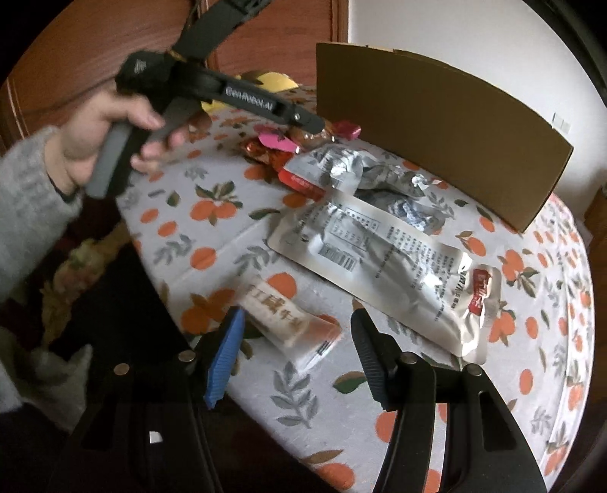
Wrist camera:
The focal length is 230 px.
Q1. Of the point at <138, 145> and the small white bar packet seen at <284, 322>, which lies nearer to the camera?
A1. The small white bar packet seen at <284, 322>.

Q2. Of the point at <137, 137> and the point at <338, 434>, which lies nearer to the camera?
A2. The point at <338, 434>.

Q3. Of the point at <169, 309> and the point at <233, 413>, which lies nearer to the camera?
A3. The point at <233, 413>.

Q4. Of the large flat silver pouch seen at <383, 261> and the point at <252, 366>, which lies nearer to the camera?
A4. The point at <252, 366>.

